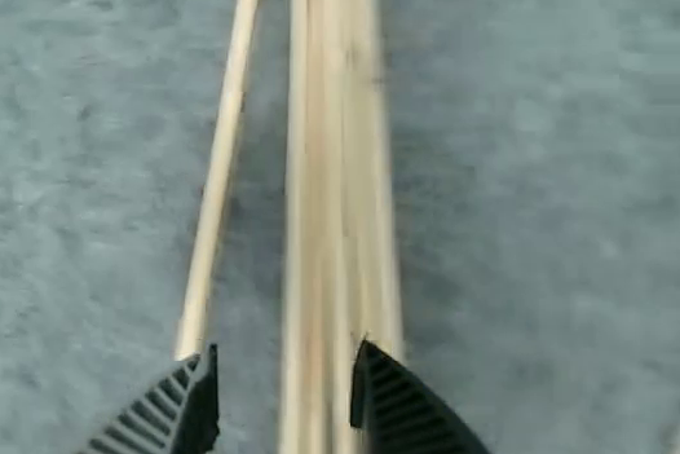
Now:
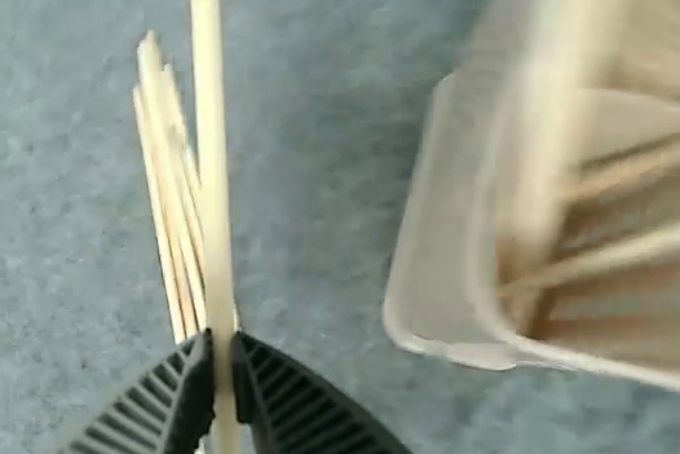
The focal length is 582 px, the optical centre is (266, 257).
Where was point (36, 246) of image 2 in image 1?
[74, 172]
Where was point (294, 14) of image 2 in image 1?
out of view
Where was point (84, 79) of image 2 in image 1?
out of view
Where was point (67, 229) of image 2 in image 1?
[137, 158]
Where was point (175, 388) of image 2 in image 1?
on the gripper
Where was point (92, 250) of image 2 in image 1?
[172, 209]
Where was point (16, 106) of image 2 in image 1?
out of view
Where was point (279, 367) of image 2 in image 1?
on the gripper
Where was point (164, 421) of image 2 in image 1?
on the gripper
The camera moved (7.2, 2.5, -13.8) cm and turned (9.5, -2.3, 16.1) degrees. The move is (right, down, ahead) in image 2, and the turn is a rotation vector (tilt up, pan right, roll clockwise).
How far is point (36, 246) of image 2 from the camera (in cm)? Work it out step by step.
Same point in image 1: (74, 172)
Lens distortion: small
Corrected for the turn = (74, 172) rotated by (-9.5, 2.3, -16.1) degrees = (97, 321)
Parallax in y = 321 - 246 = 75 px
Pixels from centre = 321 - 257 = 64 px
Depth = (focal length * move down - pixels from centre * move ahead) / parallax = (582 * 2.5 - 64 * (-13.8)) / 75 = (1455 - (-883.2)) / 75 = 2338.2 / 75 = 31.2 cm
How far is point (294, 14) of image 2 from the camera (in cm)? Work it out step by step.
Same point in image 1: out of view, so can't triangulate
Estimated depth ≈ 31.7 cm
